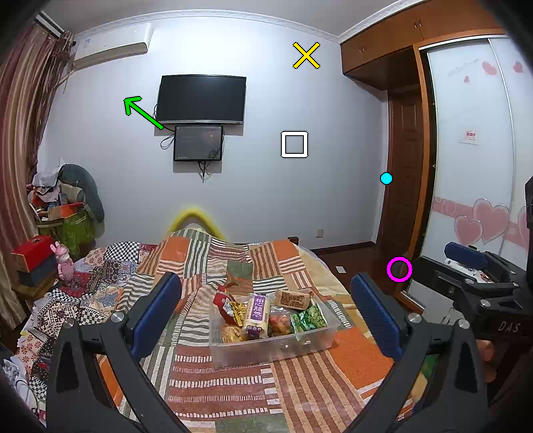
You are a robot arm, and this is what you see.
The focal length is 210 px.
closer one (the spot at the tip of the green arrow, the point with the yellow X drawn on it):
The spot at the tip of the green arrow.
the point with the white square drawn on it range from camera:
1.80m.
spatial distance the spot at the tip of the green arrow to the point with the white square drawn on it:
1.59m.
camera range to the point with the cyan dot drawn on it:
2.11m.
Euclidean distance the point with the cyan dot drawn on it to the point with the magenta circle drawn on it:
1.11m.
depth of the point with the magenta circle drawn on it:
1.58m.
